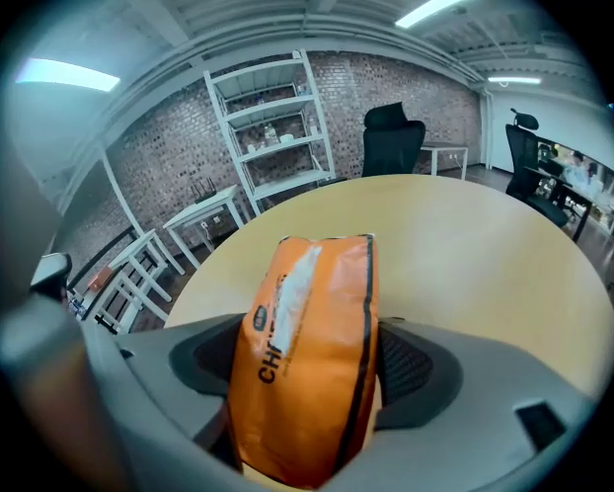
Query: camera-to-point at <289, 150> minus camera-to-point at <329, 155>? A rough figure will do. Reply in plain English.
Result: The extra depth of the point at <289, 150> over the point at <329, 155> is 0.4 metres.
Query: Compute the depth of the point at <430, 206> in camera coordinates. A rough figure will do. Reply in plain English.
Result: In this image, the depth of the point at <430, 206> is roughly 0.3 metres.
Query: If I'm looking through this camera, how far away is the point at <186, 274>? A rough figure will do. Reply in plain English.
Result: The distance from the camera to the point at <186, 274> is 1.7 metres.
